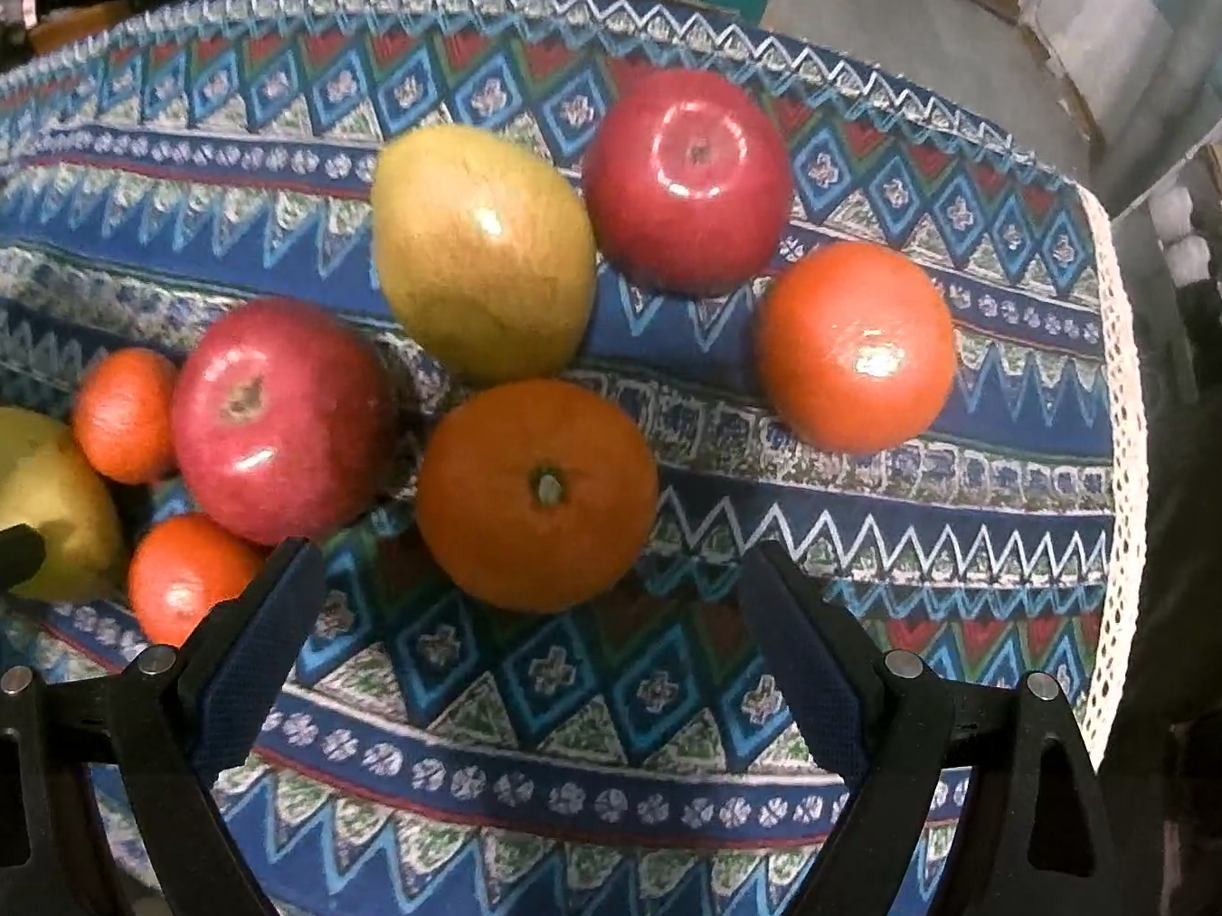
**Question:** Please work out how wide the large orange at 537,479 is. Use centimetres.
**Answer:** 5.9 centimetres.

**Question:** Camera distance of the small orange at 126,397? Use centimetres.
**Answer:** 14.2 centimetres.

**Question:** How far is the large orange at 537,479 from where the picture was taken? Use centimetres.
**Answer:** 12.5 centimetres.

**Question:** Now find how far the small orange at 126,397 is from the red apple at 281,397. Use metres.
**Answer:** 0.068 metres.

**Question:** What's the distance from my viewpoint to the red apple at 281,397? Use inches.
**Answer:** 5.0 inches.

